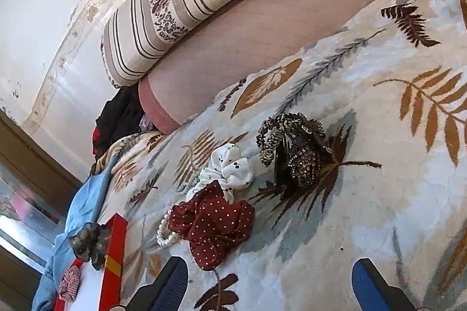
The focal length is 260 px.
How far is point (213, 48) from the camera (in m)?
0.55
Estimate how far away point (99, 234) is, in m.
0.40
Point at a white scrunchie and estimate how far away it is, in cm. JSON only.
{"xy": [227, 164], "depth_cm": 28.6}
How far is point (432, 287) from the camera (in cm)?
11.6
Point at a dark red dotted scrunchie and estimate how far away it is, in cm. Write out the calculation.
Location: (215, 223)
Edges: (188, 241), (238, 200)
Size in the image = sqrt((238 - 188)**2 + (241 - 200)**2) = 65 px
Actual size ~ 6.0 cm
Distance = focal length * actual size / size in the image = 260 * 6.0 / 65 = 24.0 cm
